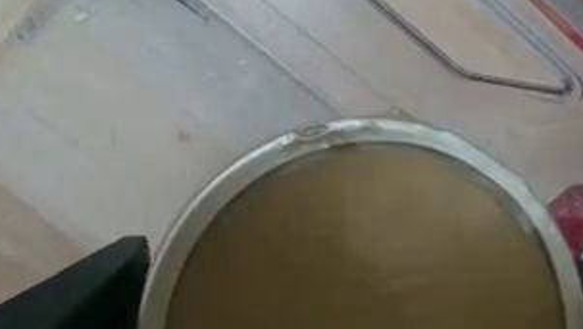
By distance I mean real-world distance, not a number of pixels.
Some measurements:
Based on this photo, what's the distance between point (x=455, y=214) and point (x=24, y=226)? approx. 5.8 in
Hey, which is nearer the camera, point (x=289, y=306) or point (x=181, y=39)? point (x=289, y=306)
What's the as-the-crow-flies distance from point (x=347, y=25) to point (x=206, y=231)? approx. 5.3 in
I'd like the distance from the camera to point (x=206, y=231). approx. 3.1 in
Say the depth of point (x=24, y=226). approx. 7.3 in
